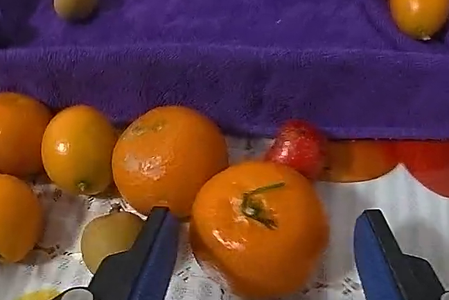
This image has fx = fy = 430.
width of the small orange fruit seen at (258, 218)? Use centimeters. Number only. 3.9
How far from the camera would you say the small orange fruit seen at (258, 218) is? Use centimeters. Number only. 11.1
